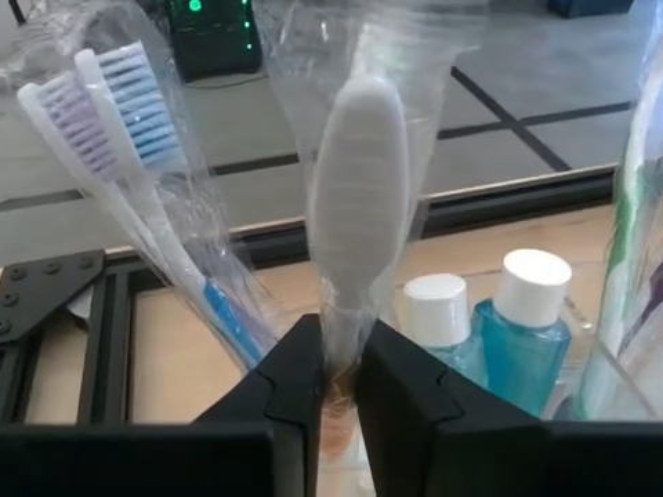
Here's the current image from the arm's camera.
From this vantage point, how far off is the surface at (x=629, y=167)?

0.180 m

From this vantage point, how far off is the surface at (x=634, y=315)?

0.181 m

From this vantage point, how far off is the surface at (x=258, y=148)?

2.098 m

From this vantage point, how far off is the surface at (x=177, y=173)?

0.128 m

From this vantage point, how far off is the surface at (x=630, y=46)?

2.892 m

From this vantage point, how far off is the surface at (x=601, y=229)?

0.327 m

